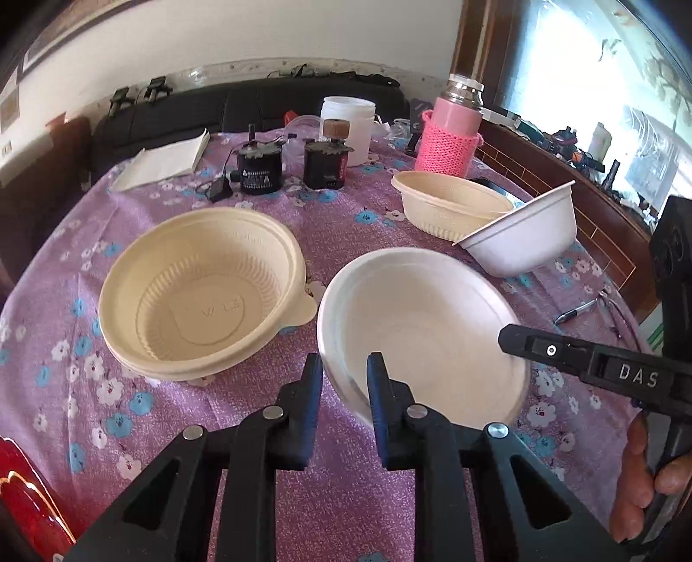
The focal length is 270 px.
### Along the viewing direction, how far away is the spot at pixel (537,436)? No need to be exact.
138 mm

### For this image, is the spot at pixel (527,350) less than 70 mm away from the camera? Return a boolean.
false

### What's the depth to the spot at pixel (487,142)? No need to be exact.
1012 mm

